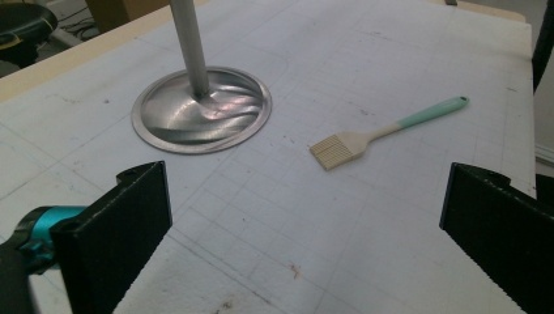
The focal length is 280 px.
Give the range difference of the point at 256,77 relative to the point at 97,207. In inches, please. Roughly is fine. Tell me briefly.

11 inches behind.

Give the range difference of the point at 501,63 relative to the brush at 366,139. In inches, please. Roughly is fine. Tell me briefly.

4 inches behind.

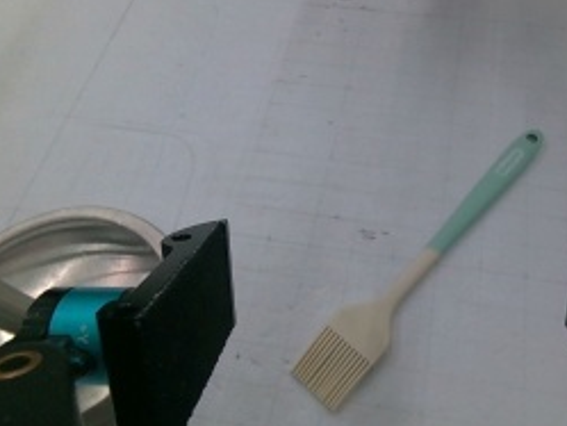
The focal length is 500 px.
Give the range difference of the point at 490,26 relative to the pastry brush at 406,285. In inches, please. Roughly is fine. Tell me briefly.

3 inches behind.

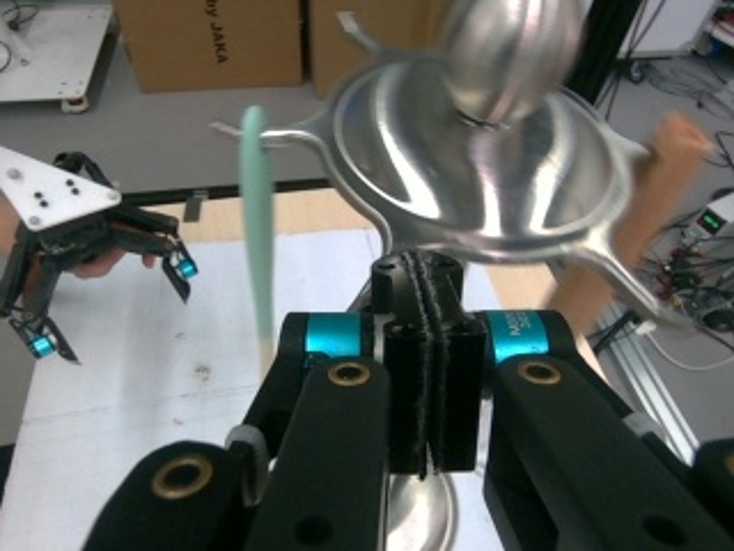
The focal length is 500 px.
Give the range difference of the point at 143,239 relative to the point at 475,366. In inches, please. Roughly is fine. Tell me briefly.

13 inches behind.

